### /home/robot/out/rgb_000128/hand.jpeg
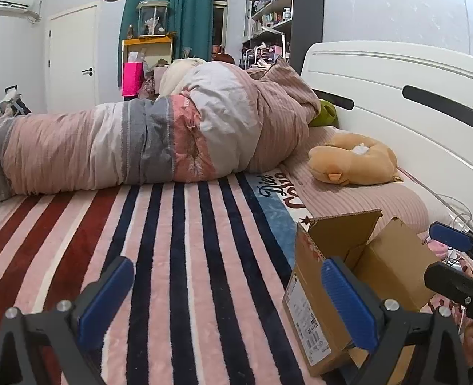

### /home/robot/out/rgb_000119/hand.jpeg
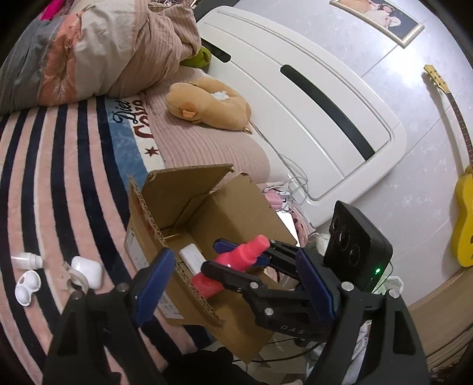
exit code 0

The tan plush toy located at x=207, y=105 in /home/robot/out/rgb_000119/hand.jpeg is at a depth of 44.1 cm.
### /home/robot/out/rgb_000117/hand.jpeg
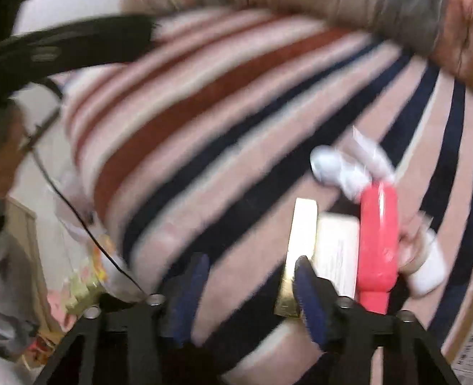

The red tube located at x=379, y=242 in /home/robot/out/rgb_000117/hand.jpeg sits 12.6 cm from the camera.
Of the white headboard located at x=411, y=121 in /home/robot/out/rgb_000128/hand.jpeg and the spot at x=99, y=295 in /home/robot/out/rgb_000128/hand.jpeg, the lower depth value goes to the spot at x=99, y=295 in /home/robot/out/rgb_000128/hand.jpeg.
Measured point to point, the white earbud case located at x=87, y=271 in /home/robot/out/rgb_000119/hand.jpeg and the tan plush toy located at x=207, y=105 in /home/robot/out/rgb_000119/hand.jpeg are 46.3 cm apart.
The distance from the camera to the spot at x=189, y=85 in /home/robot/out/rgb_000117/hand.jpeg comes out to 29.4 cm.
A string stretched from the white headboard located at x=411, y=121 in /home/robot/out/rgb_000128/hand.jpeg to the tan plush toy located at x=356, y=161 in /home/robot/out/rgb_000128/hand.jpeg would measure 36.7 cm.
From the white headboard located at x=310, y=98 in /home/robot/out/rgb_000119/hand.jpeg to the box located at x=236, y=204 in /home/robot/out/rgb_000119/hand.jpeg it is 59.8 cm.
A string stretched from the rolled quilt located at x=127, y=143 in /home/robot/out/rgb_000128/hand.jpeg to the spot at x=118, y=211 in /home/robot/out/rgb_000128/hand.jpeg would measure 18.6 cm.
